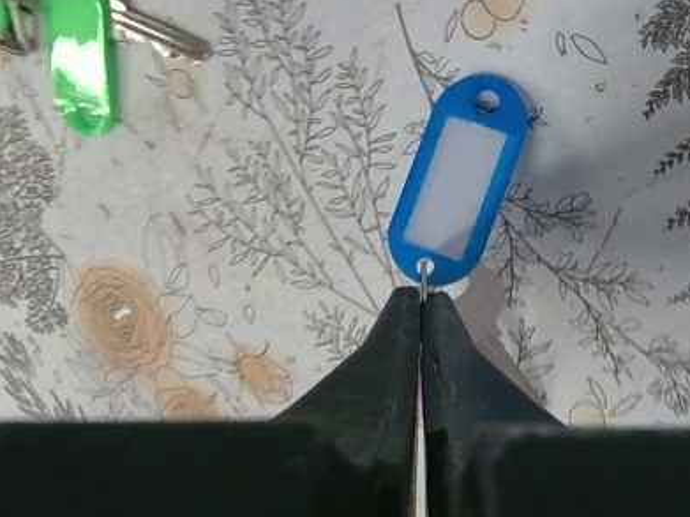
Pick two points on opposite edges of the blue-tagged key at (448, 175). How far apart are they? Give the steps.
True size ≈ 2.2 cm
Edges: (413, 162), (503, 196)
Size in pixels = √((503 − 413)² + (196 − 162)²) = 96 px
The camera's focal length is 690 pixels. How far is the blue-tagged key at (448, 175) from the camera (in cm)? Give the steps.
Distance from the camera = focal length × true size ÷ size in pixels = 690 × 2.2 ÷ 96 = 15.8 cm
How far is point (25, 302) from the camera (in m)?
0.244
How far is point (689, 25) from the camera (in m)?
0.138
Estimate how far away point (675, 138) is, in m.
0.146
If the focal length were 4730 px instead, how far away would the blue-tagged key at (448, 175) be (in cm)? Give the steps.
Distance from the camera = focal length × true size ÷ size in pixels = 4730 × 2.2 ÷ 96 = 108.4 cm
